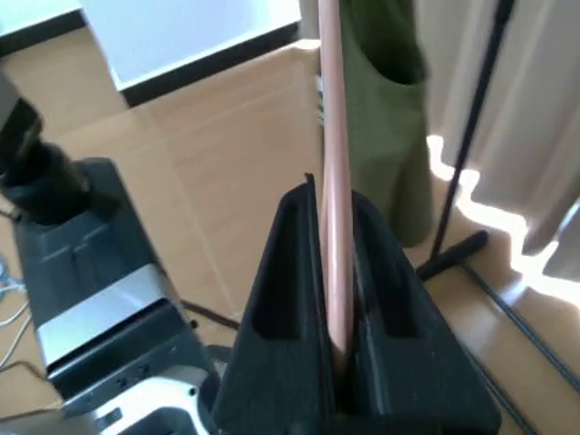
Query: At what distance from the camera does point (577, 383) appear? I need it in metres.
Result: 0.98 metres
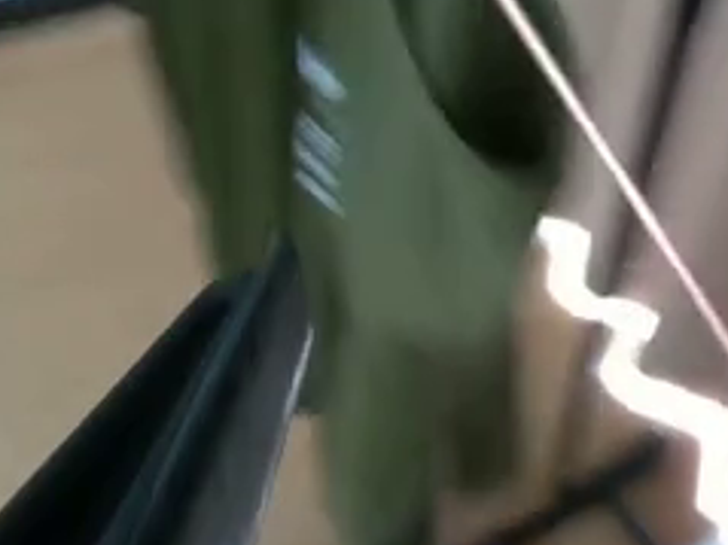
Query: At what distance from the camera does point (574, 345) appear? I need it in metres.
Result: 1.34 metres
